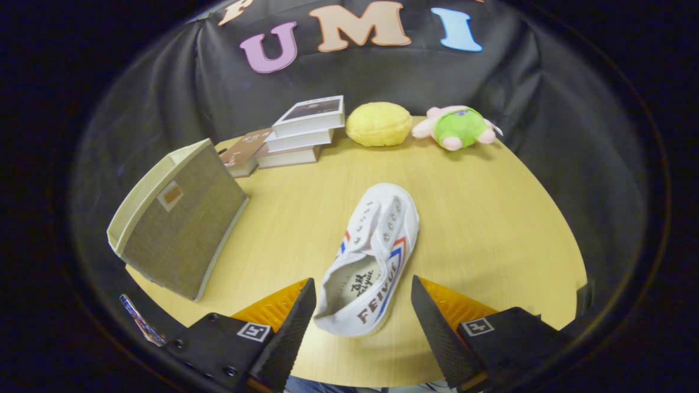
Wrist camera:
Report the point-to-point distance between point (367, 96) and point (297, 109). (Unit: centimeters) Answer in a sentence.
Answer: Between point (367, 96) and point (297, 109), the distance is 36.1 cm.
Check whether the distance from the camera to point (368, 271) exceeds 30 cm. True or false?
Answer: False
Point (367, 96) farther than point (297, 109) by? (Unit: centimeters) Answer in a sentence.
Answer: Relative to point (297, 109), point (367, 96) is further back by 20.3 cm.
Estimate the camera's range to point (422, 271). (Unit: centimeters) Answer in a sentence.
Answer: The photo places point (422, 271) at a depth of 21.9 cm.
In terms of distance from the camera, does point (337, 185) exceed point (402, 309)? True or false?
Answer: True
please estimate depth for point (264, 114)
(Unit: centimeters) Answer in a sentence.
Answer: The distance from the camera to point (264, 114) is 83.6 cm.
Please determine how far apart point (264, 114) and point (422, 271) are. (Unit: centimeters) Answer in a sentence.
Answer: The distance separating point (264, 114) and point (422, 271) is roughly 99.9 cm.
